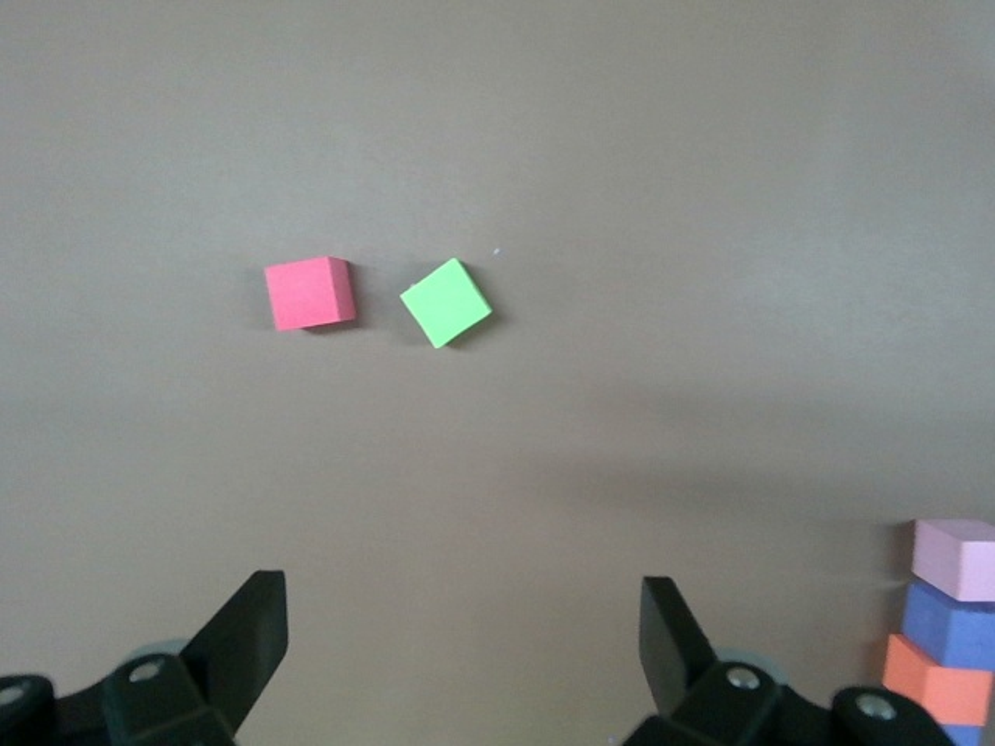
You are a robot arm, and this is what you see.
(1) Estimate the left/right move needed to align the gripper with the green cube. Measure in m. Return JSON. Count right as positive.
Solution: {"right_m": -0.041}
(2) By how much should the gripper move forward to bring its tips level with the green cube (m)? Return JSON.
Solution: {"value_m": 0.400}
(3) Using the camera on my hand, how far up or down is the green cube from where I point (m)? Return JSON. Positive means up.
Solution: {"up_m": 0.097}
